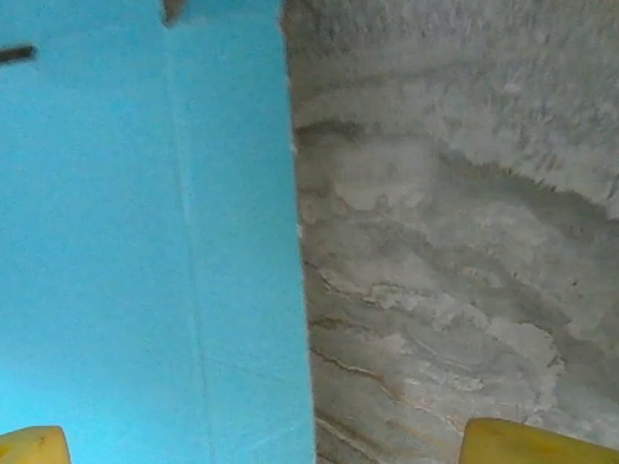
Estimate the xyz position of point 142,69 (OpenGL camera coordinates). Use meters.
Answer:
(-0.036, 0.035, -0.120)

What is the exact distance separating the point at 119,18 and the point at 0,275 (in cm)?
9.2

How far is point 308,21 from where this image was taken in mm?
123

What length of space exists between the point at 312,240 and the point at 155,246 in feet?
0.120

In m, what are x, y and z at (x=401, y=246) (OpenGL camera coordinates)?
(0.019, -0.003, -0.123)

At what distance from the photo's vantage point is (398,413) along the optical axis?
0.133m

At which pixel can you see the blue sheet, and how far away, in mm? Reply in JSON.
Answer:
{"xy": [82, 248], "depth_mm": 143}

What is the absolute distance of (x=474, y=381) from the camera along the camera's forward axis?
0.395ft

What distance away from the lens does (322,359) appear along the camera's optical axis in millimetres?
142

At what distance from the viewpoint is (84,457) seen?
0.549 ft

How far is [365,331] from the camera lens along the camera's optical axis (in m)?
0.133

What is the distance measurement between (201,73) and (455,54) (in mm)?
49

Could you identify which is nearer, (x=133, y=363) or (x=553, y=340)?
(x=553, y=340)

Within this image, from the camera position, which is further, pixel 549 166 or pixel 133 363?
pixel 133 363

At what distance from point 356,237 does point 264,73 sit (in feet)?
0.137

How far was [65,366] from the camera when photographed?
0.527 ft

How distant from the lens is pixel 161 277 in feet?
0.432

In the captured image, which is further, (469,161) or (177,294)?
(177,294)
